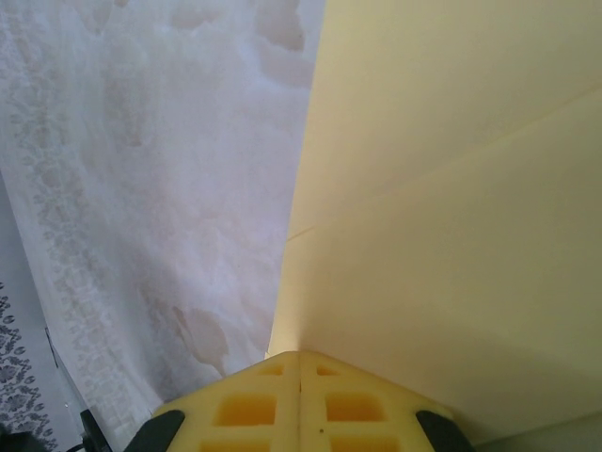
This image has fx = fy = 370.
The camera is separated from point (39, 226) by 13.9 inches.
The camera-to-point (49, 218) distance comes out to 11.9 inches.
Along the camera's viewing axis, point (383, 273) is 2.7 inches out.
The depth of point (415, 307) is 2.6 inches.
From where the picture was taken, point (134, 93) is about 4.9 inches away.
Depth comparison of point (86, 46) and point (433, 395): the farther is point (86, 46).
